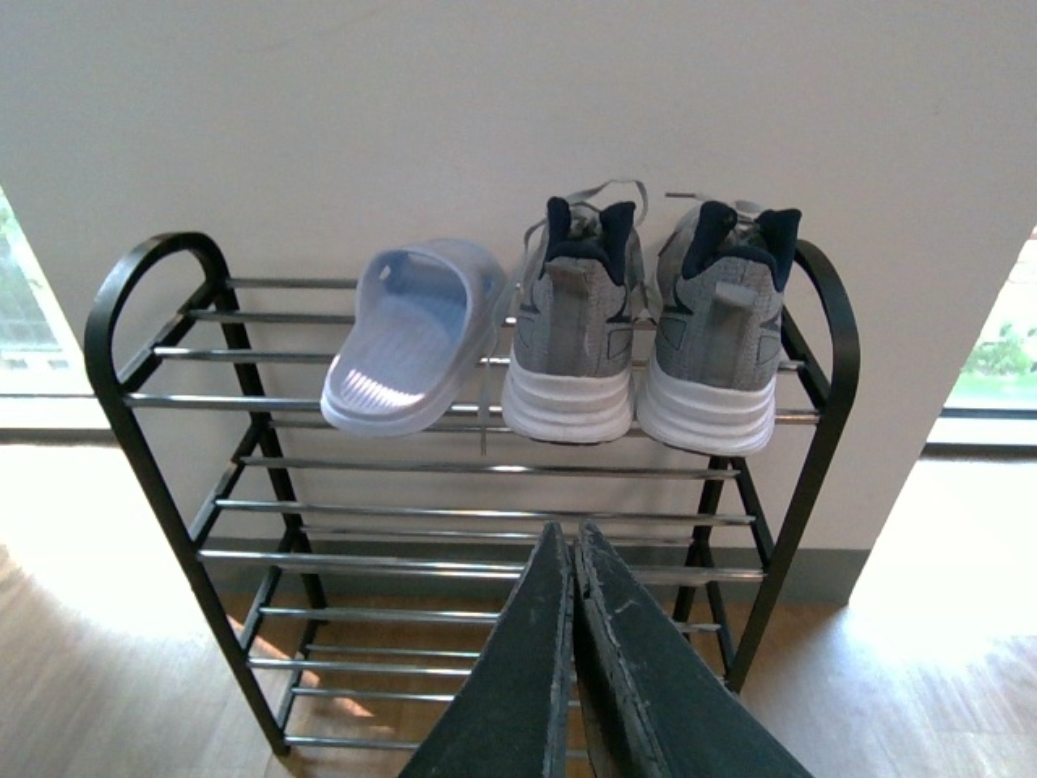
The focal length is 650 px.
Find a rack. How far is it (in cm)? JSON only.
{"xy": [308, 592], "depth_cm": 81.3}
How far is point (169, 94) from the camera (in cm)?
46.9
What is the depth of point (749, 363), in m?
0.302
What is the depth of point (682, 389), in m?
0.317
